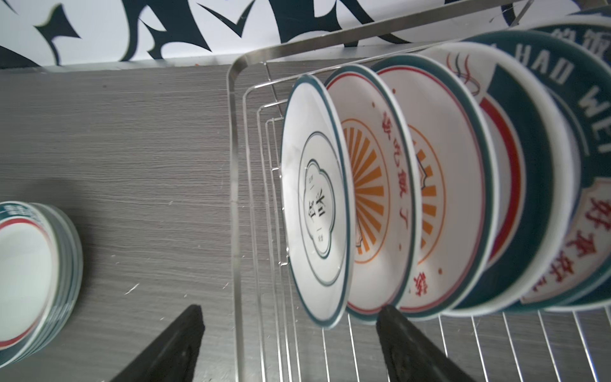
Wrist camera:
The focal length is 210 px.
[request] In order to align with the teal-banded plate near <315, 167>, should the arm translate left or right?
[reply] Right.
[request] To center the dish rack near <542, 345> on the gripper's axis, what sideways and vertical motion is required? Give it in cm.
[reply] Right: 26.0 cm / down: 14.1 cm.
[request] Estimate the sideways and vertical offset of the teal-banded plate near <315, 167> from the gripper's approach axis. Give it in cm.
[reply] Right: 2.0 cm / up: 3.0 cm.
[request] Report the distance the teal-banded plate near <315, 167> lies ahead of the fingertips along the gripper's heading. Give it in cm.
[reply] 9.4 cm.
